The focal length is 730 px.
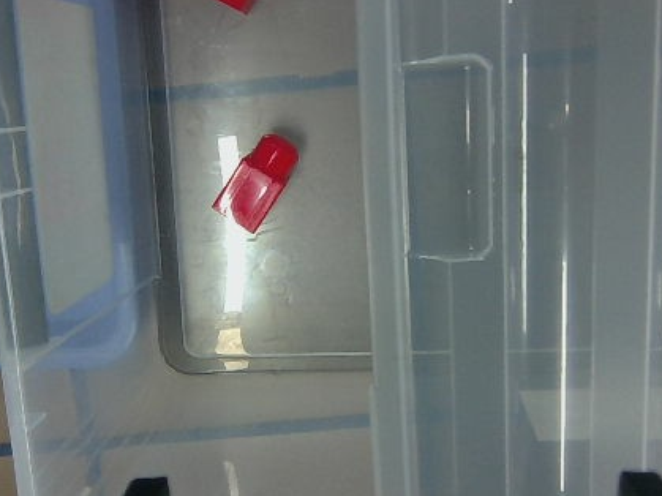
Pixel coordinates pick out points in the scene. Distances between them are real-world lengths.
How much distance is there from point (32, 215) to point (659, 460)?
11.54 inches

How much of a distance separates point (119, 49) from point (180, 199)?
3.96 inches

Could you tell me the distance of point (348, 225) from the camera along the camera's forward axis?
0.469m

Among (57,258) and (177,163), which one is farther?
(177,163)

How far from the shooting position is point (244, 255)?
47.5 centimetres

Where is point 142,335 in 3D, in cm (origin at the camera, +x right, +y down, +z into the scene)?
(-11.8, 5.5, 46.2)

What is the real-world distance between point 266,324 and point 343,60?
0.581 feet

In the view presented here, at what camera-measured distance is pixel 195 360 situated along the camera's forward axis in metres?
0.491

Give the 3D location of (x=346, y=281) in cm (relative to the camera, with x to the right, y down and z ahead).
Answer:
(1.0, 2.2, 47.7)

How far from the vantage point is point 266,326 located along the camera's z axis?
485 mm

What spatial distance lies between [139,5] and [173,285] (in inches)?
6.93

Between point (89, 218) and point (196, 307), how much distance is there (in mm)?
120

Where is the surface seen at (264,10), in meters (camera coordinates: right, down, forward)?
(-0.040, -0.144, 0.440)

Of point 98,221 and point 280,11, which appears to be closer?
point 98,221

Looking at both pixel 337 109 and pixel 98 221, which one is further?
pixel 337 109

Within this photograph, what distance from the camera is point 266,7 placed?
43.9 centimetres

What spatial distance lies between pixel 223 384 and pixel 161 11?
0.797ft

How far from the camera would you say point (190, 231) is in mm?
472

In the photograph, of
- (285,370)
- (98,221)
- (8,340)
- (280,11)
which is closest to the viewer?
(8,340)

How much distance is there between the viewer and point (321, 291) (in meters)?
0.479

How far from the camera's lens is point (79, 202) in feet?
1.223

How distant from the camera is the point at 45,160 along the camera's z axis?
33.9 centimetres

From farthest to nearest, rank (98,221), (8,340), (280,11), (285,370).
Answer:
(285,370)
(280,11)
(98,221)
(8,340)
